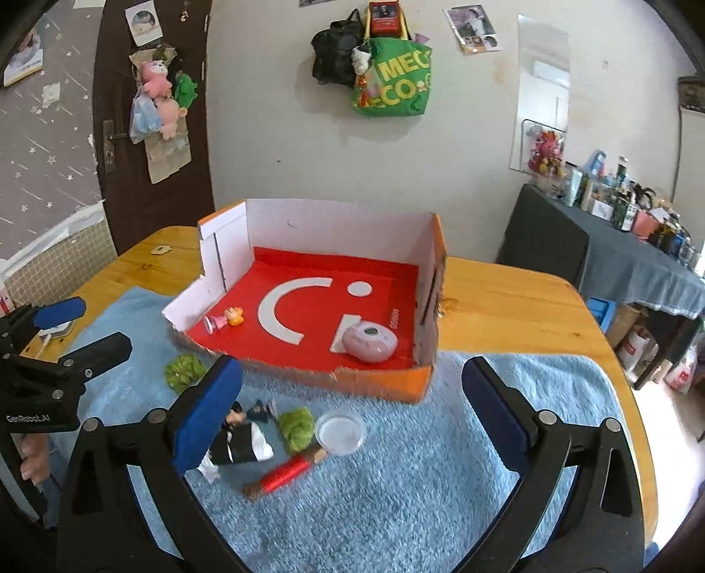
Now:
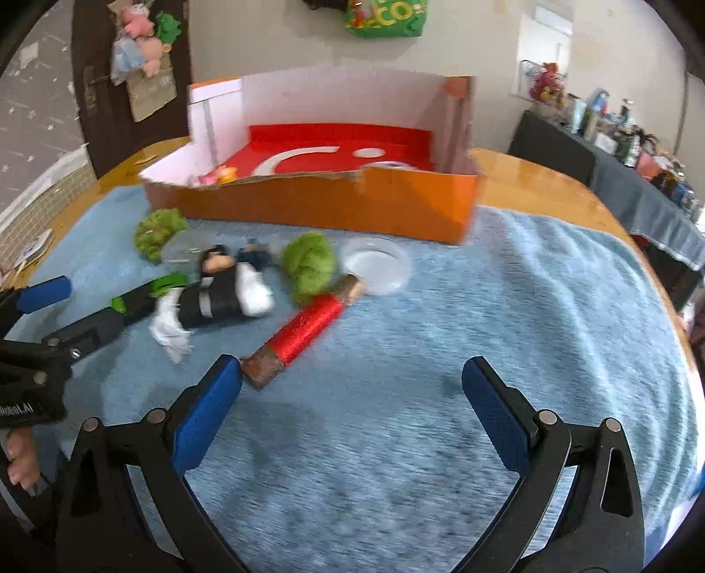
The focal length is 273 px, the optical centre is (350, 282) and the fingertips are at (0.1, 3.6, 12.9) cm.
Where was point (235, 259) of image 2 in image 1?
[248, 416]
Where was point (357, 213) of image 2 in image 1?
[334, 386]
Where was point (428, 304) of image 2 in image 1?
[379, 458]
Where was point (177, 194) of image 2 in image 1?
[196, 345]
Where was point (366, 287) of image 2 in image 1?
[330, 452]
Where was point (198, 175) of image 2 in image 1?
[210, 303]
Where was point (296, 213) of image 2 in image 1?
[290, 378]
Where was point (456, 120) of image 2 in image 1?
[432, 280]
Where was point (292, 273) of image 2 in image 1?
[285, 437]
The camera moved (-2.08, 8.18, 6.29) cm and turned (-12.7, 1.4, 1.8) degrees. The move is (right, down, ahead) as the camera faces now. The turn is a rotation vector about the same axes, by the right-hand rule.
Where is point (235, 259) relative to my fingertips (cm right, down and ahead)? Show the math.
Match in image 1: (248, 416)
Lens distortion: too large to triangulate
Depth by eye ≈ 15.4 cm
Right of the camera ≈ -6.9 cm
Down from the camera ≈ -1.4 cm
Offset = (right, down, depth) − fingertips = (-6.9, -1.4, 15.4) − (0.1, 3.6, 12.9) = (-7.0, -5.0, 2.5) cm
Between the fingers? no
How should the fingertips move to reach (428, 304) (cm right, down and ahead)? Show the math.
Match in image 1: (379, 458)
Lens distortion: too large to triangulate
Depth by eye ≈ 14.4 cm
Right of the camera = (x − centre x) × depth / focal length = (428 − 350) × 14.4 / 273 = 4.1 cm
Down from the camera = (y − centre y) × depth / focal length = (304 − 282) × 14.4 / 273 = 1.2 cm
Offset = (right, down, depth) − fingertips = (4.1, 1.2, 14.4) − (0.1, 3.6, 12.9) = (4.0, -2.4, 1.5) cm
Between the fingers? no
